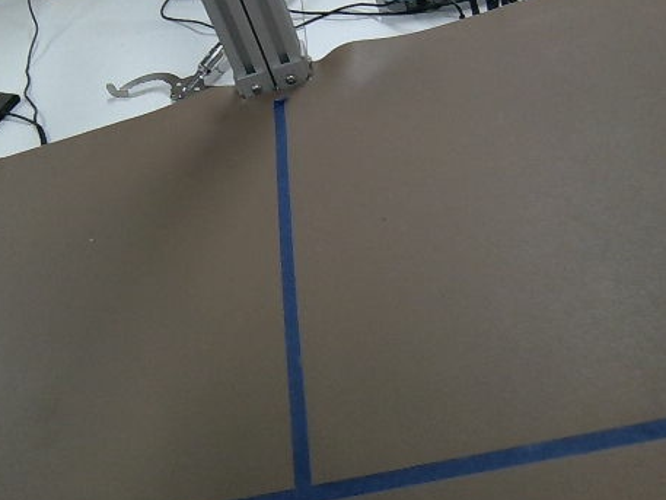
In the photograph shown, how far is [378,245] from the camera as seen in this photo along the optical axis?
0.473 m

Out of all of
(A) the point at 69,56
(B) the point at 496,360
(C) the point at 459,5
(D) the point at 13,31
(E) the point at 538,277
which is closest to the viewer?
(B) the point at 496,360

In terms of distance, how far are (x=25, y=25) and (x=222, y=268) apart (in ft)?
2.773

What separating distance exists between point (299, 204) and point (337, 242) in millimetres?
54

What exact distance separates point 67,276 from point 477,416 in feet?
1.134

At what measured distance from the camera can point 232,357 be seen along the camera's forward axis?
0.449 m

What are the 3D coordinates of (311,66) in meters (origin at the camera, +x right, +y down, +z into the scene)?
(-0.020, -0.168, 0.612)

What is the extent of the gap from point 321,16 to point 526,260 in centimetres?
55.4

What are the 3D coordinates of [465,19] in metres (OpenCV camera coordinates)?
(0.119, -0.206, 0.603)

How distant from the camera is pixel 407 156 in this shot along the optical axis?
51.8 cm

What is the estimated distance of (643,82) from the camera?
1.637ft

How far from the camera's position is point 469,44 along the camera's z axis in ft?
1.906

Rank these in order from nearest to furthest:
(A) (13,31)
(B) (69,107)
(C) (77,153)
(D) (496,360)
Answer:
1. (D) (496,360)
2. (C) (77,153)
3. (B) (69,107)
4. (A) (13,31)

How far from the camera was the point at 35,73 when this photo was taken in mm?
992

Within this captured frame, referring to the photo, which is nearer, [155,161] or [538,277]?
[538,277]

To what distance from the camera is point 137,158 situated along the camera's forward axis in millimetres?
614

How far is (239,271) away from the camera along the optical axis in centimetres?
49.3

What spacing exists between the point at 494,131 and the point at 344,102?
137 mm

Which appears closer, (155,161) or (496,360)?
(496,360)

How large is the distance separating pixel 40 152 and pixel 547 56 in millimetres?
487

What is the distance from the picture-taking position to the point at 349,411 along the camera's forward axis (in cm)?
40.2

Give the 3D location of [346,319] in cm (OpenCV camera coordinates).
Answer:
(0.8, 4.6, 44.3)

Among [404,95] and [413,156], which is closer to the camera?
[413,156]
